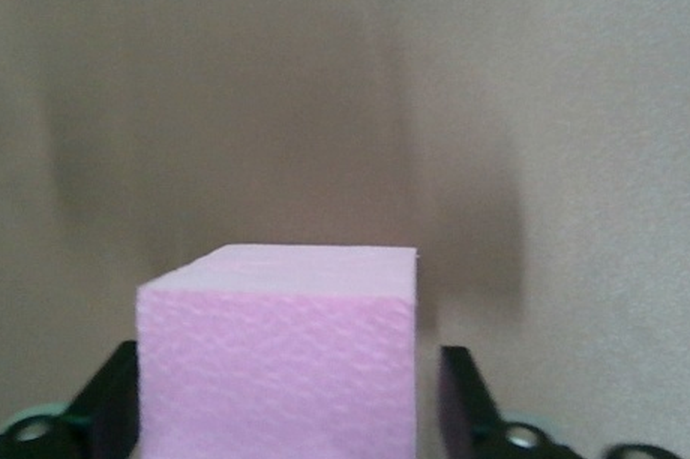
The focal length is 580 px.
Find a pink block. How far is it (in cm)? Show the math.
Position in the image: (278, 345)
Opposite edges: (141, 381), (413, 381)
Apparent size = 413 - 141 = 272 px
True size ~ 5.5 cm
Distance = focal length * true size / apparent size = 580 * 5.5 / 272 = 11.7 cm
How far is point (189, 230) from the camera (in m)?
0.193
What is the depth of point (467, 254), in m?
0.170
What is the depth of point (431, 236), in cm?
17.2
